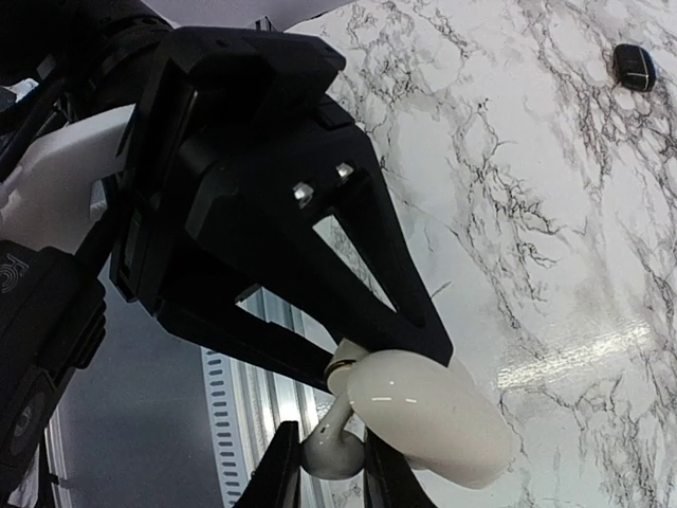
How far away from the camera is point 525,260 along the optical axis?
261 millimetres

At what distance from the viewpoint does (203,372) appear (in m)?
0.356

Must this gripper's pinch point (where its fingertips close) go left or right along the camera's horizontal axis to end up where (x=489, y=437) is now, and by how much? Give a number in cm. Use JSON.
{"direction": "right", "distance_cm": 3.7}

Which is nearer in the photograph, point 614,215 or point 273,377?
point 614,215

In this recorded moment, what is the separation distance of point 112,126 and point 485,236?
0.275 metres

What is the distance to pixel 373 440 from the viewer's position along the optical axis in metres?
0.080

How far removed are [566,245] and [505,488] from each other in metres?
0.197

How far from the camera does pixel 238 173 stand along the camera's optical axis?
71 millimetres

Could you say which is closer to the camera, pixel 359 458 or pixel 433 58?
pixel 359 458

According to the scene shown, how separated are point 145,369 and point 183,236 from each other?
0.387 metres

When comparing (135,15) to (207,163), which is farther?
(135,15)

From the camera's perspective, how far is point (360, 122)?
14.22 inches

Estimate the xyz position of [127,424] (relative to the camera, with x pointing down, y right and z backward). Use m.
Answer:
(0.223, -0.260, -0.385)

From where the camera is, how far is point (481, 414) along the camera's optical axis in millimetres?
77

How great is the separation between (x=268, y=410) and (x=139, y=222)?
272 millimetres

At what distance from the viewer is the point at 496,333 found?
10.08 inches

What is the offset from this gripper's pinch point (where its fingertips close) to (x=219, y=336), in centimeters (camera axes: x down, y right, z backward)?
(-2.7, -3.4, -1.0)

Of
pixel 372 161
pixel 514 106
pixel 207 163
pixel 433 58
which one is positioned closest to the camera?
pixel 207 163

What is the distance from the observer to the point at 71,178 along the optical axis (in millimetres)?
70

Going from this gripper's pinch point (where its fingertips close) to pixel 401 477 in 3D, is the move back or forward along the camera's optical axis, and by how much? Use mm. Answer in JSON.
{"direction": "back", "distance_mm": 29}

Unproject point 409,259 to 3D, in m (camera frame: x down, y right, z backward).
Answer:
(0.002, 0.024, -0.109)

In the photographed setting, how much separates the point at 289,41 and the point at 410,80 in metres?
0.308

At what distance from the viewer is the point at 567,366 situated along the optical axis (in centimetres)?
22.6

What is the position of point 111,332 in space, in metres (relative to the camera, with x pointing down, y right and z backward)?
(0.113, -0.303, -0.437)

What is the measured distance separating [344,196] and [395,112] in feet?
0.899

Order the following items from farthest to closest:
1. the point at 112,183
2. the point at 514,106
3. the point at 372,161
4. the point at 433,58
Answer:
the point at 433,58
the point at 514,106
the point at 372,161
the point at 112,183

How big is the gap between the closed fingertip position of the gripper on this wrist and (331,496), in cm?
23.6
